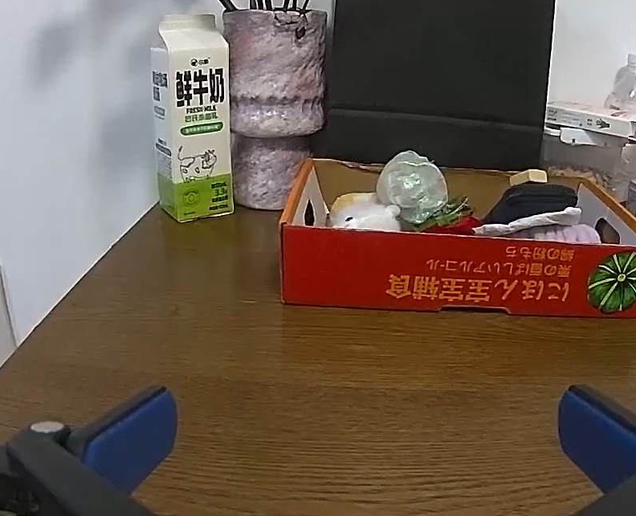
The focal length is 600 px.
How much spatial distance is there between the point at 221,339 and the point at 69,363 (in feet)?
0.386

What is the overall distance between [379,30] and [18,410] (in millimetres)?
529

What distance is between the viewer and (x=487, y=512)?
0.948 ft

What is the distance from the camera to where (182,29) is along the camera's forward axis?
627 millimetres

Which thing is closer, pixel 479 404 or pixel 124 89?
pixel 479 404

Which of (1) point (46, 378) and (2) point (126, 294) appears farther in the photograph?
(2) point (126, 294)

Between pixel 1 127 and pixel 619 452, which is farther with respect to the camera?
pixel 1 127

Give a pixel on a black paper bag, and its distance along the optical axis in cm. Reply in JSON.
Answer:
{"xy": [442, 52], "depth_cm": 64.0}

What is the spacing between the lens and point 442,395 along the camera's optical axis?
389 mm

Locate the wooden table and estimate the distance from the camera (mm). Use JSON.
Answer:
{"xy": [338, 397], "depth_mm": 386}

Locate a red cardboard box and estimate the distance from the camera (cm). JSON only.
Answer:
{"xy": [451, 282], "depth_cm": 47.9}

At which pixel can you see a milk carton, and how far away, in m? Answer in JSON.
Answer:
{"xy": [193, 117], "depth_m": 0.646}

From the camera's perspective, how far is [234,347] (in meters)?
0.442

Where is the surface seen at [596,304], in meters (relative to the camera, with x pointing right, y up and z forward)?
(0.238, -0.041, 0.477)

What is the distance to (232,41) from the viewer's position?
2.143ft

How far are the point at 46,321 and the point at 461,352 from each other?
1.099ft

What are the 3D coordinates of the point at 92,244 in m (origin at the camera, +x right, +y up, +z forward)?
(-0.356, 0.020, 0.902)

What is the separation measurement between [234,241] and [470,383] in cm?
31.7

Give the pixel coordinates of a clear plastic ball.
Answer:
(412, 182)

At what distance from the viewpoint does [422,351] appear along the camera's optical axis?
1.442 feet

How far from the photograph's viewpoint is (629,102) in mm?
706

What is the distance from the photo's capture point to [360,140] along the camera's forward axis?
2.249 feet

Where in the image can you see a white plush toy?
[362, 213]
